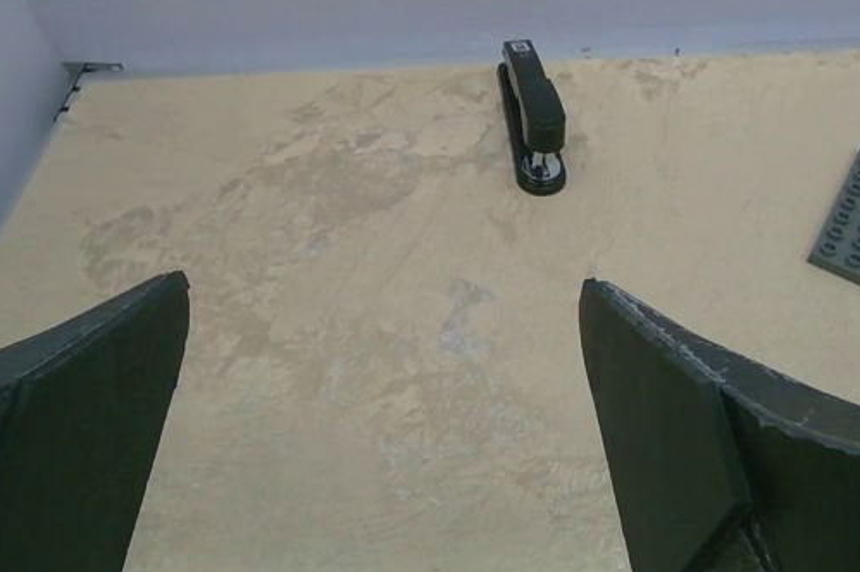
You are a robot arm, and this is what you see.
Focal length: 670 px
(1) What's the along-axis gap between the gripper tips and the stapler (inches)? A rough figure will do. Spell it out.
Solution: twelve inches
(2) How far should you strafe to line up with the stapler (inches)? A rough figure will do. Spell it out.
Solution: right by four inches
